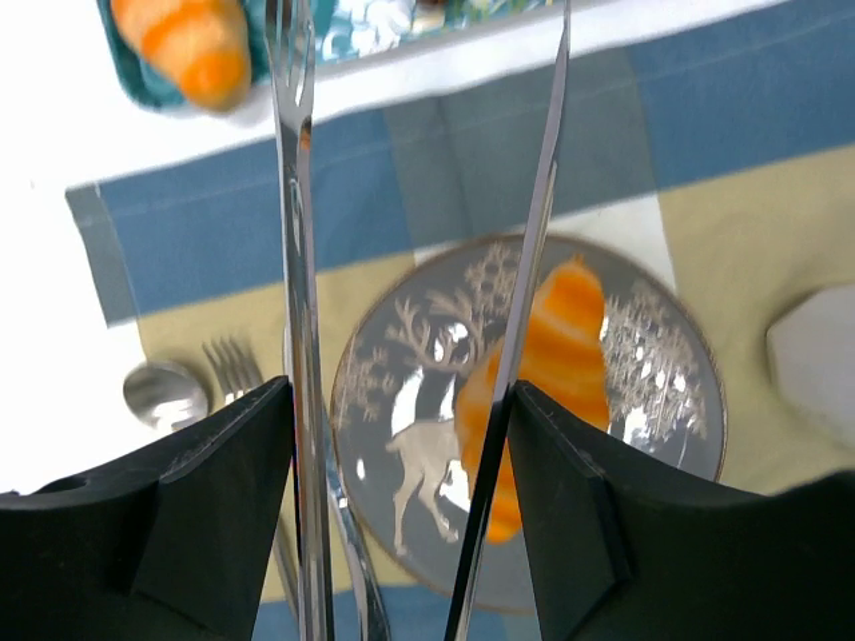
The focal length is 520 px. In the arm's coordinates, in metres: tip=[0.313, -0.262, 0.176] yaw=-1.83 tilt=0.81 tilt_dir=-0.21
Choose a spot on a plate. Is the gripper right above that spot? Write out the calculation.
Plate: at (410, 353)
Spot straight below the gripper: (425, 339)
Gap right in the picture: about -0.008 m
Gap up in the picture: about -0.007 m
Picture right, in the arm's axes = (cos(yaw), sin(yaw)) = (cos(-1.83), sin(-1.83)) = (-0.256, -0.967)
Picture up, in the arm's axes = (-sin(yaw), cos(yaw)) = (0.967, -0.256)
Move = gap right * picture right + gap up * picture up = -0.008 * (-0.256, -0.967) + (-0.007) * (0.967, -0.256) = (-0.005, 0.010) m
New position = tip + move = (0.313, -0.262) + (-0.005, 0.010) = (0.308, -0.252) m
Length of the move = sqrt((-0.005)^2 + 0.010^2) = 0.011 m
Lined up (within 0.02 m)? 0.011 < 0.02, so yes
